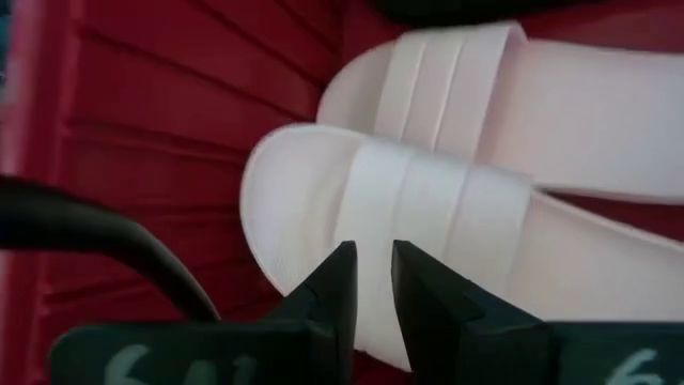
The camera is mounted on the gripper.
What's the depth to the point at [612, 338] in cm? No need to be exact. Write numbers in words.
Three centimetres
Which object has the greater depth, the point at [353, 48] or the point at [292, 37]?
The point at [353, 48]
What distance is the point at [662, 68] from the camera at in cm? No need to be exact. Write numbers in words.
Eighteen centimetres
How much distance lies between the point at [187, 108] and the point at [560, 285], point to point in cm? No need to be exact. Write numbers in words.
Twenty-one centimetres
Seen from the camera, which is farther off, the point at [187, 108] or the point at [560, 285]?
The point at [560, 285]
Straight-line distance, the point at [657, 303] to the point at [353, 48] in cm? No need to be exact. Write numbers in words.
Twenty-five centimetres
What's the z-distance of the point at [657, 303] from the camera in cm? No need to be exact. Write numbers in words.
Seventeen centimetres
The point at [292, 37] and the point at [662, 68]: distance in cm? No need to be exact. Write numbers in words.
Twenty-one centimetres
